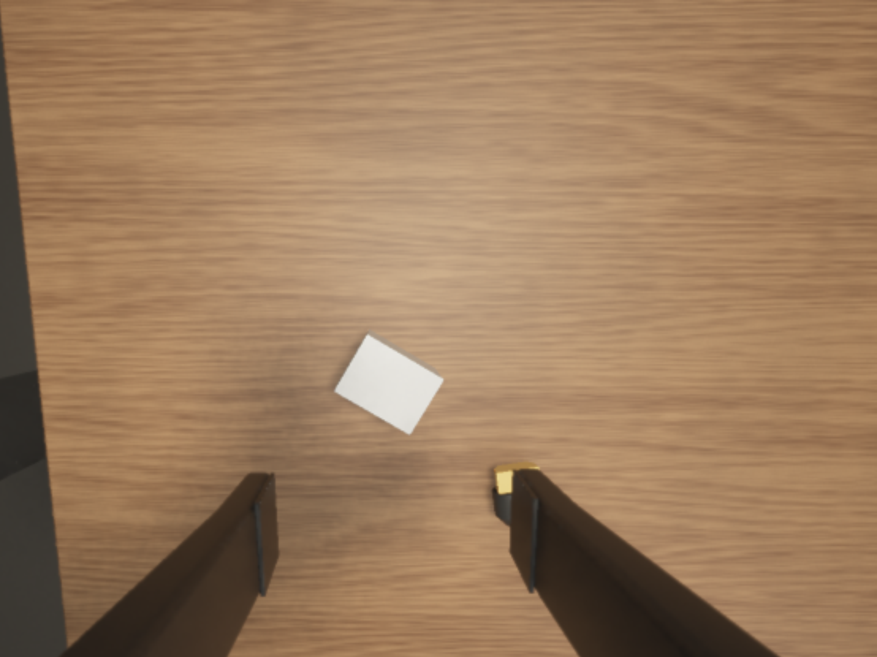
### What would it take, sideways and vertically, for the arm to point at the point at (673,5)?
Right 0.136 m and up 0.185 m.

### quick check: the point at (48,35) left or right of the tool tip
Left.

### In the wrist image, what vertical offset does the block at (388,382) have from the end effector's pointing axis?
Up 0.013 m.

